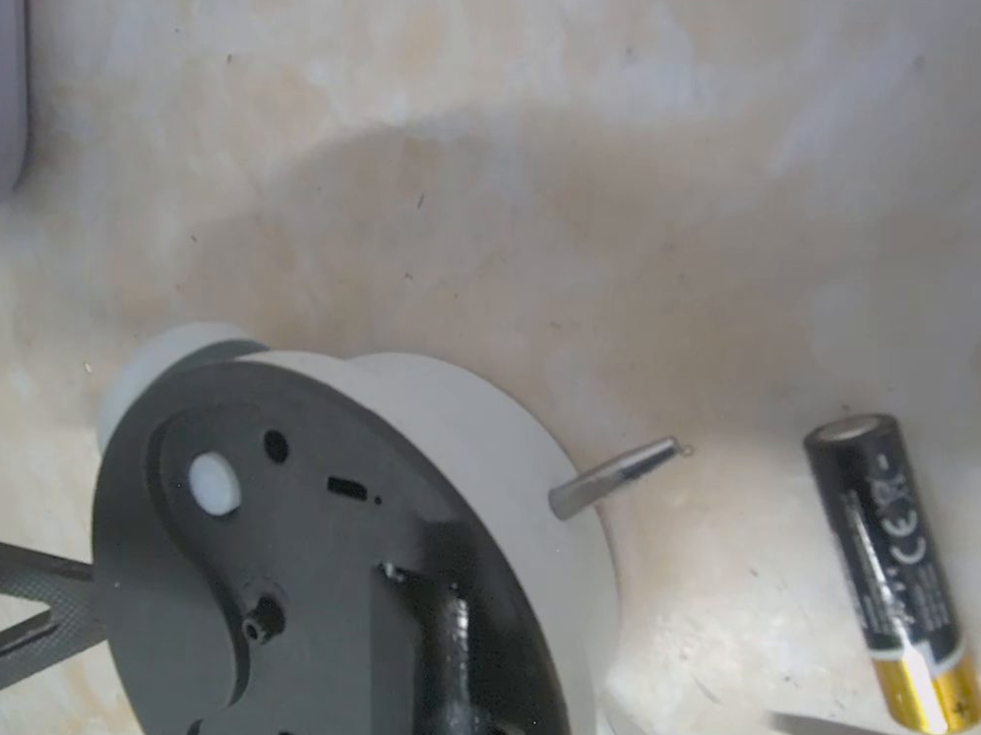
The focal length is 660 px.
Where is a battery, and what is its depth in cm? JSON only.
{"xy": [860, 459], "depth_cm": 10.6}
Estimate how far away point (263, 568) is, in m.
0.127
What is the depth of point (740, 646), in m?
0.134
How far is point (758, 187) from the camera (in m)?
0.113
